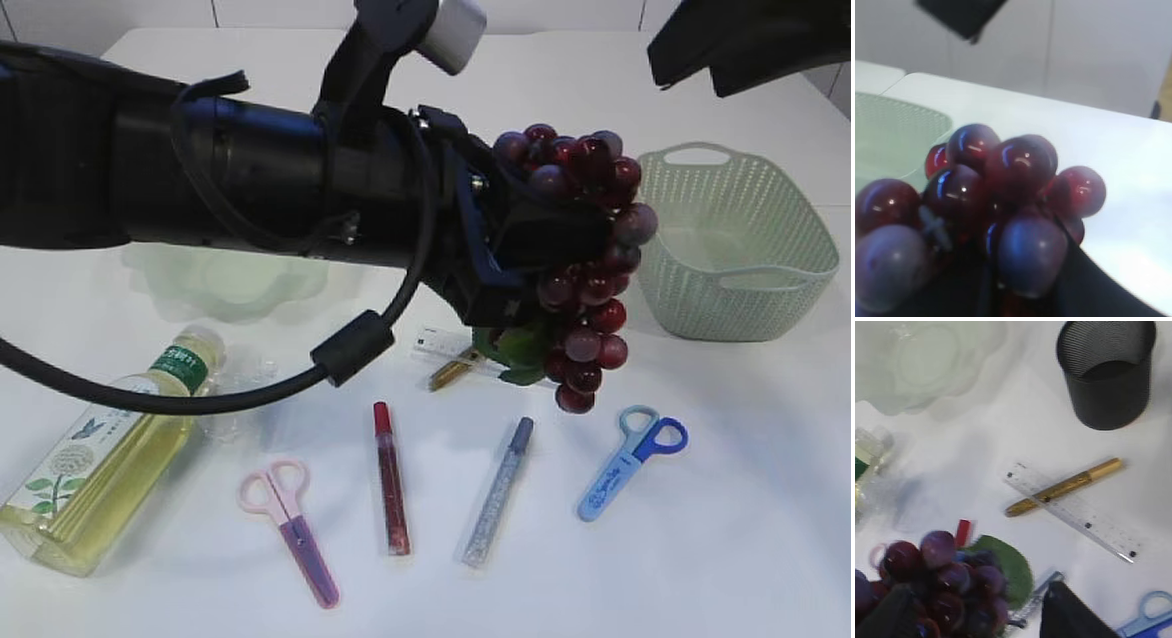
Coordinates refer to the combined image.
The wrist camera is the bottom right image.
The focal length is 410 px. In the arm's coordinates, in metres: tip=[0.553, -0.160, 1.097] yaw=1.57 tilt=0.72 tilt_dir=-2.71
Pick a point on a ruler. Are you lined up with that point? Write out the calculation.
Ruler: at (1075, 518)
Going straight down, the gripper lands at: (1078, 595)
Gap right in the picture ≈ 0.002 m
Gap up in the picture ≈ 0.078 m
Picture right, in the arm's axes = (cos(yaw), sin(yaw)) = (cos(1.57), sin(1.57)) = (0.001, 1.000)
Picture up, in the arm's axes = (-sin(yaw), cos(yaw)) = (-1.000, 0.001)
Move = gap right × picture right + gap up × picture up = 0.002 × (0.001, 1.000) + 0.078 × (-1.000, 0.001) = (-0.078, 0.002) m
Target = tip + move = (0.553, -0.160) + (-0.078, 0.002) = (0.475, -0.158) m
Length of the move = √((-0.078)² + 0.002²) = 0.078 m
Lined up (within 0.02 m)? 0.078 ≥ 0.02, so no
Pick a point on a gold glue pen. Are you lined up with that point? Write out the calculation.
Gold glue pen: at (1062, 486)
Going straight down, the gripper lands at: (1078, 595)
Gap right in the picture ≈ -0.009 m
Gap up in the picture ≈ 0.111 m
Picture right, in the arm's axes = (cos(yaw), sin(yaw)) = (cos(1.57), sin(1.57)) = (0.001, 1.000)
Picture up, in the arm's axes = (-sin(yaw), cos(yaw)) = (-1.000, 0.001)
Move = gap right × picture right + gap up × picture up = -0.009 × (0.001, 1.000) + 0.111 × (-1.000, 0.001) = (-0.111, -0.009) m
Target = tip + move = (0.553, -0.160) + (-0.111, -0.009) = (0.442, -0.169) m
Length of the move = √((-0.111)² + (-0.009)²) = 0.111 m
Lined up (within 0.02 m)? 0.111 ≥ 0.02, so no
